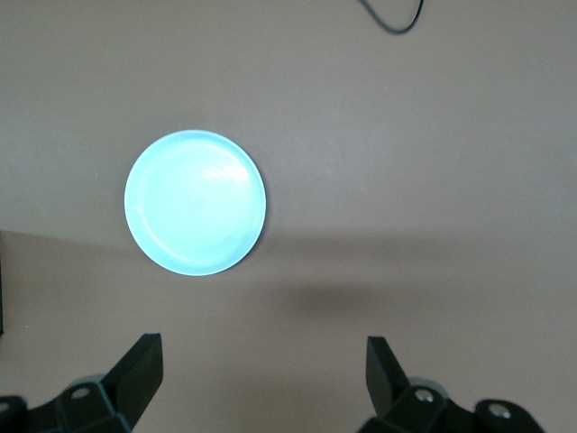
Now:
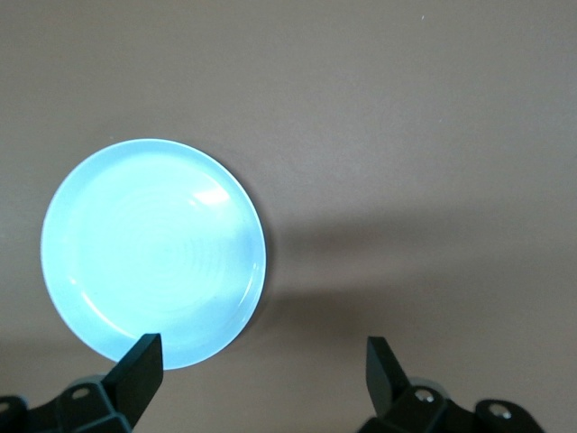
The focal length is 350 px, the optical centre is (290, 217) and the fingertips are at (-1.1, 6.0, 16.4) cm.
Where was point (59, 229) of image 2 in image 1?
[138, 178]
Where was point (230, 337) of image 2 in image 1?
[235, 261]
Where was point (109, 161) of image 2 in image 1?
[177, 141]
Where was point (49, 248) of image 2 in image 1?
[130, 188]
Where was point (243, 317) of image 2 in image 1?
[246, 250]
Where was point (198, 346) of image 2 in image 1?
[213, 265]
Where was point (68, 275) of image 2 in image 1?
[137, 206]
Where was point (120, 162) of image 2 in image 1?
[184, 143]
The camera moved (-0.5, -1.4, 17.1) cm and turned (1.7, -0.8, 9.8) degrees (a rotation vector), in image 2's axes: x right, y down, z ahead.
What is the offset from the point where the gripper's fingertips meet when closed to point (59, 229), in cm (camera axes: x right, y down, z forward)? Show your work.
In image 1: (138, 178)
Lens distortion: small
With the camera's turn undone = (138, 178) rotated by (-1.7, 0.8, -9.8) degrees = (141, 214)
Disparity in x = 141 - 59 = 82 px
Pixels from centre = 141 - 290 = -149 px
Depth = (focal length * move right - pixels from centre * move ahead) / disparity = (350 * (-0.5) - (-149) * 17.1) / 82 = (-175 - (-2547.9)) / 82 = 2372.9 / 82 = 28.9 cm
Right of the camera ≈ -19.3 cm
Down from the camera ≈ 1.0 cm
From the fingertips = (right, down, depth) - fingertips = (-19.3, 1.0, 28.9) - (-1.1, 6.0, 16.4) = (-18.2, -5.0, 12.5) cm
Is that point where the fingertips would close? no
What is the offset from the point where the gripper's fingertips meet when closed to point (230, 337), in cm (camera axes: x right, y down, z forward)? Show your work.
In image 1: (235, 261)
Lens distortion: small
With the camera's turn undone = (235, 261) rotated by (-1.7, 0.8, -9.8) degrees = (249, 280)
Disparity in y = 280 - 337 = -57 px
Pixels from centre = 280 - 217 = 63 px
Depth = (focal length * move down - pixels from centre * move ahead) / disparity = (350 * (-1.4) - 63 * 17.1) / (-57) = (-490 - 1077.3) / (-57) = -1567.3 / (-57) = 27.5 cm
Right of the camera = (x - centre x) * depth / focal length = (230 - 290) * 27.5 / 350 = -4.7 cm
Down from the camera = (y - centre y) * depth / focal length = (337 - 217) * 27.5 / 350 = 9.4 cm
From the fingertips = (right, down, depth) - fingertips = (-4.7, 9.4, 27.5) - (-1.1, 6.0, 16.4) = (-3.6, 3.4, 11.1) cm
Is that point where the fingertips would close? no
